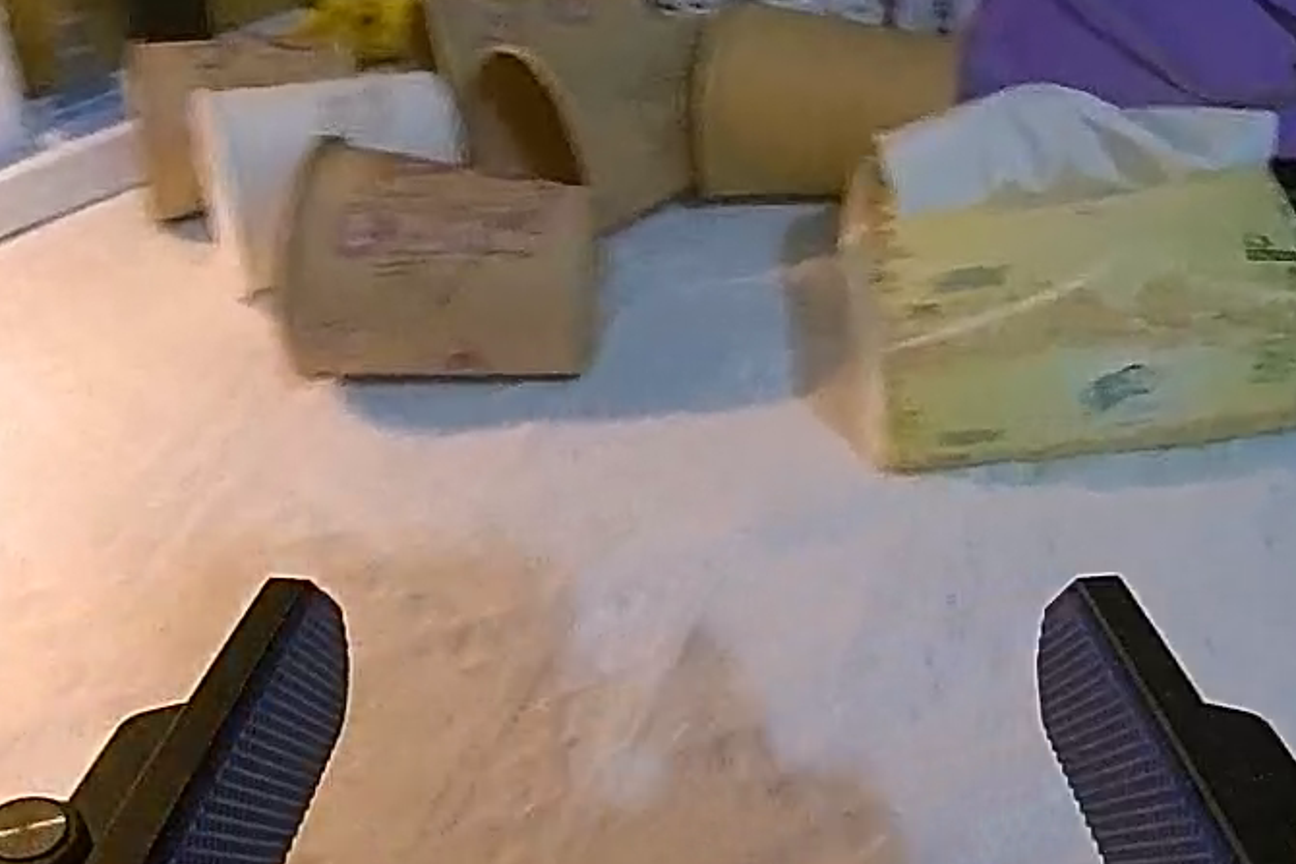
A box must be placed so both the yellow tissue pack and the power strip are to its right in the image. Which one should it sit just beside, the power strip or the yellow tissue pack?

the power strip

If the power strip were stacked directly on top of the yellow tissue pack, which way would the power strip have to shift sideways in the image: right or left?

right

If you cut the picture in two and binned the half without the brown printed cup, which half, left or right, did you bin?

right

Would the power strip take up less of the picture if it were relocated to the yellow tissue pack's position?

no

